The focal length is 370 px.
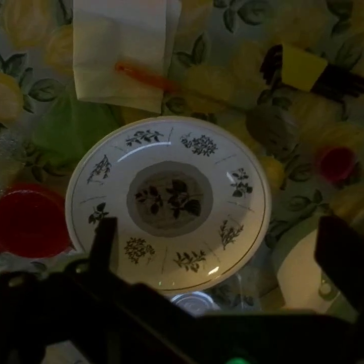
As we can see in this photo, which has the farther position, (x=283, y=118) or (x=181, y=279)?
(x=181, y=279)

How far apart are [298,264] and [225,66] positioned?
33.4 cm

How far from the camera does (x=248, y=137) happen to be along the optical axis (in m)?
0.613

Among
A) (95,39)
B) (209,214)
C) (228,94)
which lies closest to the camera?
(95,39)

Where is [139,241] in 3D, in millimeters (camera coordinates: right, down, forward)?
(-78, 106, 664)

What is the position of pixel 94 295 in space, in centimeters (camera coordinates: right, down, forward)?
(-2.4, 3.1, 9.9)

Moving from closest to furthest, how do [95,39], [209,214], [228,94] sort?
[95,39] → [228,94] → [209,214]

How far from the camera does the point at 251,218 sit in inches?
24.41

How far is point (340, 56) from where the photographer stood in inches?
22.45

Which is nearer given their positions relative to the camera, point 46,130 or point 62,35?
point 62,35

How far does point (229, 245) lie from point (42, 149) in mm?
358

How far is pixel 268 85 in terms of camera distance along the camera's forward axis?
1.871 feet

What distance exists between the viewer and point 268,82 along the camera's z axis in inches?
22.24

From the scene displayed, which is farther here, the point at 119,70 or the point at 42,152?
the point at 42,152

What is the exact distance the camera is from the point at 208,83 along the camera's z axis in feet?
1.868

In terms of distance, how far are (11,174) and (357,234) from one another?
0.502 m

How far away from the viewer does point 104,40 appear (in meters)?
0.524

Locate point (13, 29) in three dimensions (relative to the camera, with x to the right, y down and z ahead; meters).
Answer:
(-0.242, -0.219, 0.516)

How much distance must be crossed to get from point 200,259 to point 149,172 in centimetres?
18.6

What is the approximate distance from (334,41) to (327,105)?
9.4cm

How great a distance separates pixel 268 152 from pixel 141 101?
22.6 centimetres

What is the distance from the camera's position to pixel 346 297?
0.469 feet

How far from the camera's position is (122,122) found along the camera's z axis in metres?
0.586
